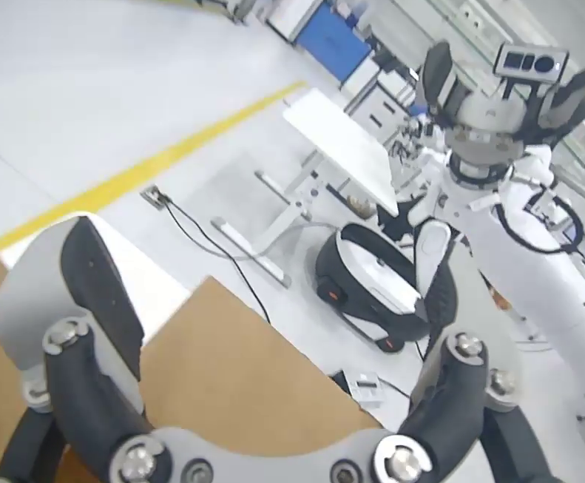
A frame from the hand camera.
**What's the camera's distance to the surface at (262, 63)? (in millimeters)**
4458

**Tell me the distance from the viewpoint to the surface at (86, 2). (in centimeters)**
225.5

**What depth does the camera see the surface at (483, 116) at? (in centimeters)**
32.8

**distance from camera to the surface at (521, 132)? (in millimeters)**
313

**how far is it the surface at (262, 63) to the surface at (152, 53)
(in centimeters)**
230.3

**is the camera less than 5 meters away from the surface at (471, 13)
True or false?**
False

